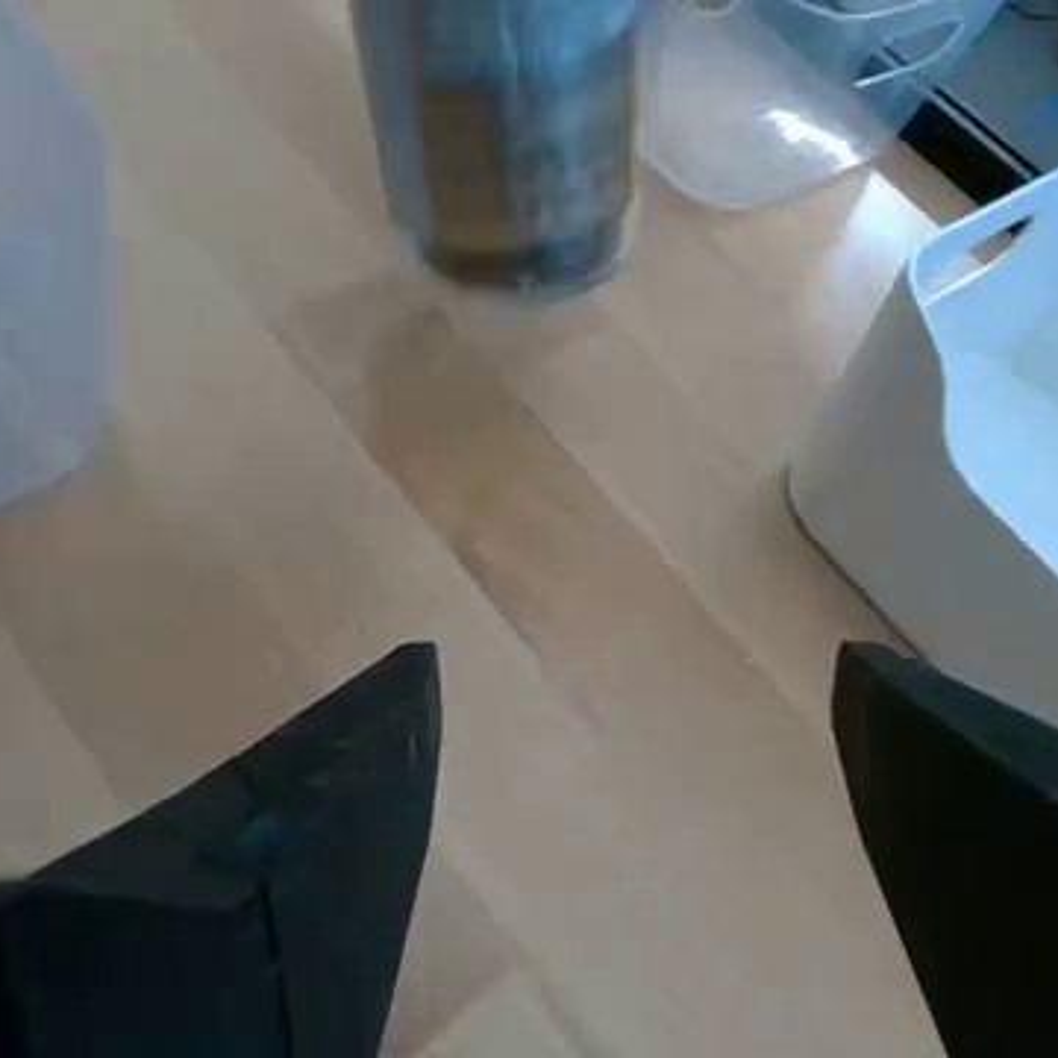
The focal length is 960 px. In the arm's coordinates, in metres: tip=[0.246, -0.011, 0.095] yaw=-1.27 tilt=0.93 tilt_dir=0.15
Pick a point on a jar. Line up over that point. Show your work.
Jar: pixel (501, 77)
Where the gripper would land: (505, 894)
Gap right in the image ≈ -0.021 m
Gap up in the image ≈ 0.136 m
Image right, in the arm's axes = (cos(yaw), sin(yaw)) = (cos(-1.27), sin(-1.27)) = (0.296, -0.955)
Image up, in the arm's axes = (-sin(yaw), cos(yaw)) = (0.955, 0.296)
Move = gap right × image right + gap up × image up = -0.021 × (0.296, -0.955) + 0.136 × (0.955, 0.296) = (0.124, 0.060) m
New position = tip + move = (0.246, -0.011) + (0.124, 0.060) = (0.370, 0.049) m
Length of the move = √(0.124² + 0.060²) = 0.138 m
Lined up before moving (within 0.02 m)? 0.138 ≥ 0.02, so no
